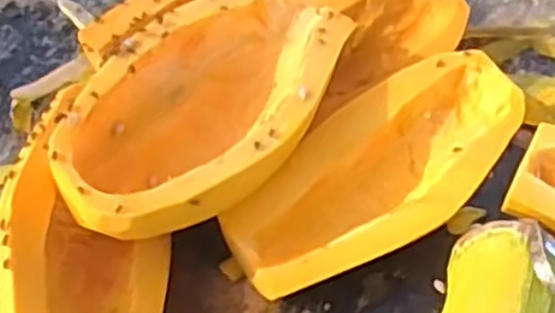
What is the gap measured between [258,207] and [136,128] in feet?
0.364

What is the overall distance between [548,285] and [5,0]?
1.971 feet

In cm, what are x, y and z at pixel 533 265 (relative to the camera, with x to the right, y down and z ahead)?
(16.2, 6.9, 48.2)

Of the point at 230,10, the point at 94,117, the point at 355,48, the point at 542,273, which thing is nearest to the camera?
the point at 542,273

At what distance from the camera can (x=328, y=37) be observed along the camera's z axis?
612mm

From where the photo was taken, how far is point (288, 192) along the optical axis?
586mm

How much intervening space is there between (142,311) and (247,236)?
0.096 m

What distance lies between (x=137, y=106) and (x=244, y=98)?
9.1cm

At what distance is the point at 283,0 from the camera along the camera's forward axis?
63.1cm

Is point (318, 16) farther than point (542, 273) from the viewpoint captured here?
Yes

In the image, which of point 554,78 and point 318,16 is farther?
point 554,78

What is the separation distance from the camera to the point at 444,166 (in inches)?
23.37

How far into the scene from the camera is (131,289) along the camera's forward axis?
20.99 inches

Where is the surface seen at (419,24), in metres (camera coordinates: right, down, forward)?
(0.129, -0.119, 0.694)

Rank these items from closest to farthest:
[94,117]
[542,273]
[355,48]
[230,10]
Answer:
1. [542,273]
2. [94,117]
3. [230,10]
4. [355,48]

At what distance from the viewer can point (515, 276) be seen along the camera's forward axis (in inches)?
19.33

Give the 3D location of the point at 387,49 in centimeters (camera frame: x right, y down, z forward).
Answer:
(9.8, -9.6, 68.7)

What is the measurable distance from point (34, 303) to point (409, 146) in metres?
0.315

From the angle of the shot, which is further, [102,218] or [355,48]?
[355,48]

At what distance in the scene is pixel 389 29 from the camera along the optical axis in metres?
0.692

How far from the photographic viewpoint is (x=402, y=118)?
61.8 cm

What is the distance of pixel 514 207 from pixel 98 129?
30.6 centimetres

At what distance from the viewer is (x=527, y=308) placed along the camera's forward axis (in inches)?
18.83
